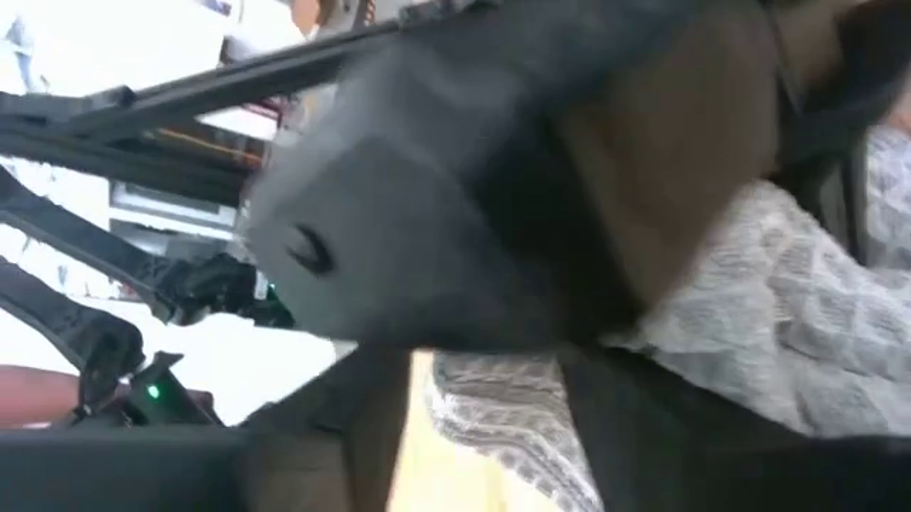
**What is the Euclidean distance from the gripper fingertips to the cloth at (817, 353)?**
~6.6cm.

